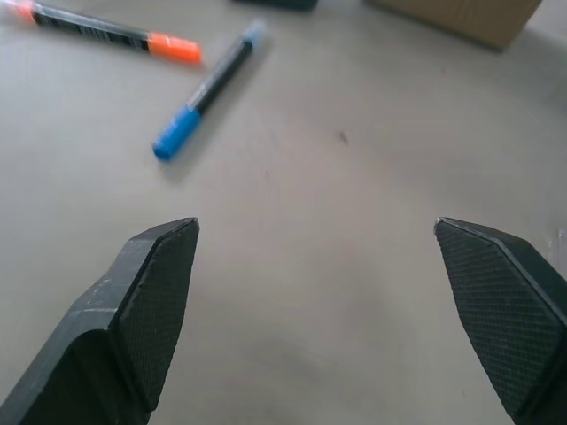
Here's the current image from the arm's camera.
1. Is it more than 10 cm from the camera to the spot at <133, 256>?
no
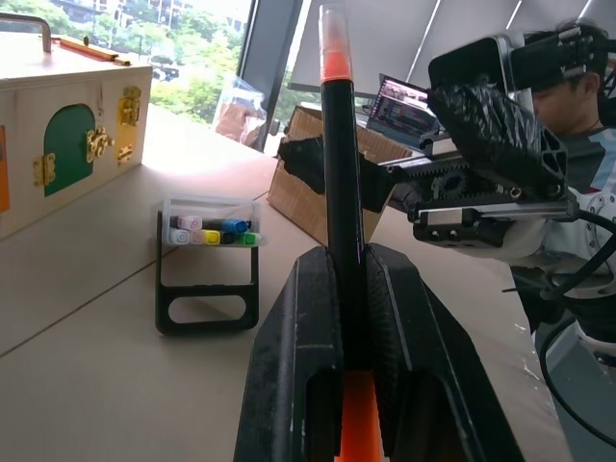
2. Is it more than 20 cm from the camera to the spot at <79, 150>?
yes
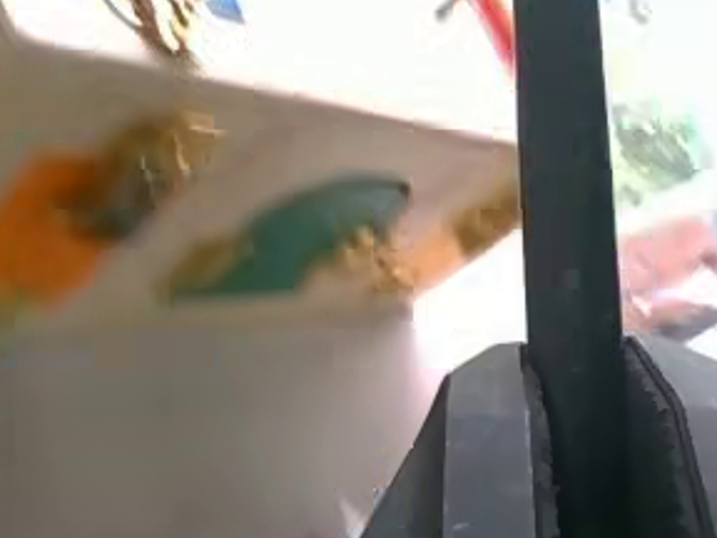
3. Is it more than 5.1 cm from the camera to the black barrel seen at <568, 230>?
yes
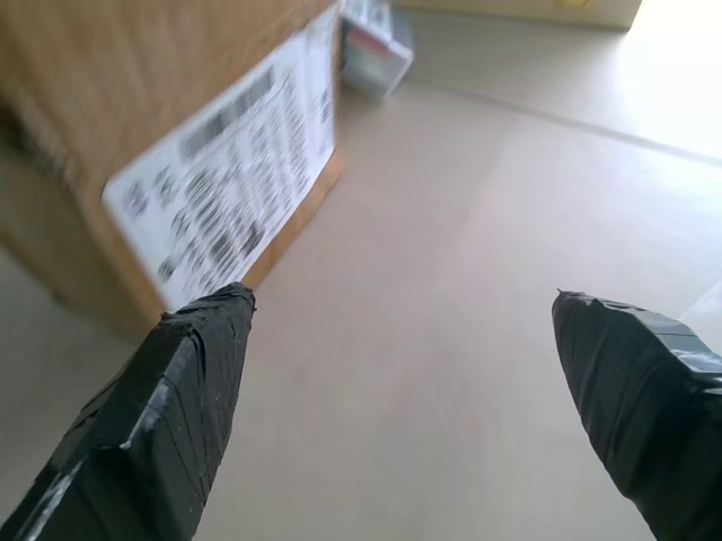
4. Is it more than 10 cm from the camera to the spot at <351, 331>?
yes
